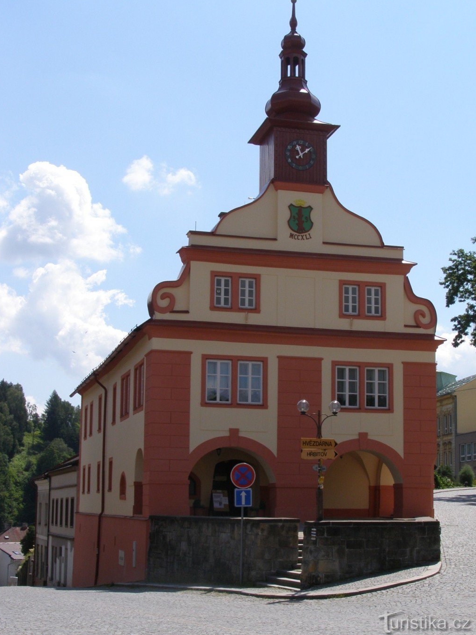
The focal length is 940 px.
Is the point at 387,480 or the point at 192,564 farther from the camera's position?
the point at 387,480

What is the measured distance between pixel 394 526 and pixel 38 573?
47040 mm

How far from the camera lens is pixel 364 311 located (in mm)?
29892

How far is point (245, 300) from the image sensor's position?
28904 mm

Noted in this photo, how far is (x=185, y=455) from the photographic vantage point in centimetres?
2739

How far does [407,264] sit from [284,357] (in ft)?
17.3

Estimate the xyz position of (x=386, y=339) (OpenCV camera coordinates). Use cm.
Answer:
(469, 71, 2964)

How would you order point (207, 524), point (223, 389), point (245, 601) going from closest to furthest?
point (245, 601), point (207, 524), point (223, 389)

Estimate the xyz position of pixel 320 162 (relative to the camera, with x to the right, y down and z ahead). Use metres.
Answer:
(2.71, -5.08, 30.96)

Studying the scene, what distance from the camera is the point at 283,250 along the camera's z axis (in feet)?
96.1

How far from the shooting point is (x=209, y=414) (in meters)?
27.8

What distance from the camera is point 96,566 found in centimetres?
3619

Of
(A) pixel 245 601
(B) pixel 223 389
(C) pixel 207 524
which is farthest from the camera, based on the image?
(B) pixel 223 389

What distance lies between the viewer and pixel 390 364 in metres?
29.7

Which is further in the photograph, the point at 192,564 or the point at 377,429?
the point at 377,429

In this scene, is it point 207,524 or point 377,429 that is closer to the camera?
point 207,524

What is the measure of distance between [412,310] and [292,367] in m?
4.69

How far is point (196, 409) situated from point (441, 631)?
1541 centimetres

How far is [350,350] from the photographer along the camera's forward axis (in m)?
29.4

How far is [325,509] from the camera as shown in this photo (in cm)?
3039

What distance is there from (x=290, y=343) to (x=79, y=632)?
1698cm

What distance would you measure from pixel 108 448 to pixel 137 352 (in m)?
7.54

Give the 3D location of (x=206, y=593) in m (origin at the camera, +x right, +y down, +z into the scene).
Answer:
(-0.69, 6.11, 20.68)
